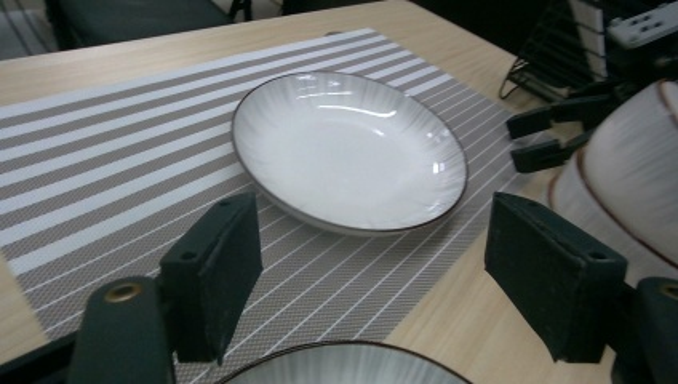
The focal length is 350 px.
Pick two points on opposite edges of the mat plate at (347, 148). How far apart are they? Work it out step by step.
Real size ≈ 17.4 cm
Opposite edges: (233, 116), (462, 192)
Apparent size = √((462 - 233)² + (192 - 116)²) = 241 px
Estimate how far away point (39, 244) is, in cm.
19.0
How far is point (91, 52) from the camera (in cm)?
32.2
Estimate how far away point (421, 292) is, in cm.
22.1
